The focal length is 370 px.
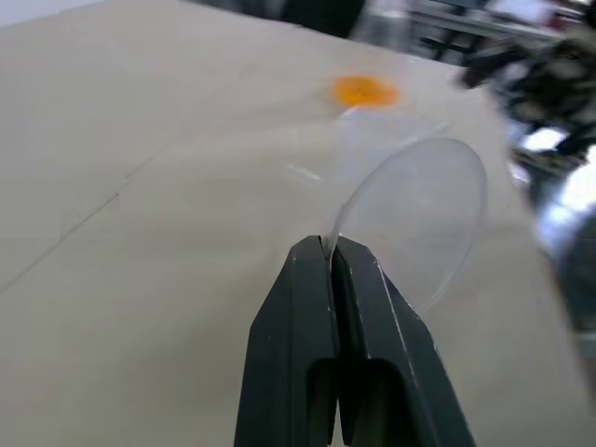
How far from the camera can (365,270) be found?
0.07 meters

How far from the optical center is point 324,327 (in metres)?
0.06

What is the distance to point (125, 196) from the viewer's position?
0.30m

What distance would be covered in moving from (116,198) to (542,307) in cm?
35.5

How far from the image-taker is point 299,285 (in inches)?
2.73

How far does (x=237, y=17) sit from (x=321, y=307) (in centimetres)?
92.1

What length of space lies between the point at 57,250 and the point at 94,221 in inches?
1.38

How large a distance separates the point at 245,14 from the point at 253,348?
3.097 feet

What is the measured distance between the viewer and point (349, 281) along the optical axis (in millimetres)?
71

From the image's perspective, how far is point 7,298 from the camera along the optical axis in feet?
0.72

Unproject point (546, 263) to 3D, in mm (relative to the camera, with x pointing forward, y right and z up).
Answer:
(328, 224, -35)

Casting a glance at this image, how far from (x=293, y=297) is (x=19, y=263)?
25.1 centimetres

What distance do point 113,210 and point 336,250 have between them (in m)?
0.26

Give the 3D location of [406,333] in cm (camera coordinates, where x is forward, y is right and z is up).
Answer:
(6.1, 1.8, -1.8)

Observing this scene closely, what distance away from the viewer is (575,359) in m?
0.26

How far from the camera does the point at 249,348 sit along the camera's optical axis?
61 mm

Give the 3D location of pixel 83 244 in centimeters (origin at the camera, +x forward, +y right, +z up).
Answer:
(25.9, -15.3, -1.4)

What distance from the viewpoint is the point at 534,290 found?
30.1 centimetres
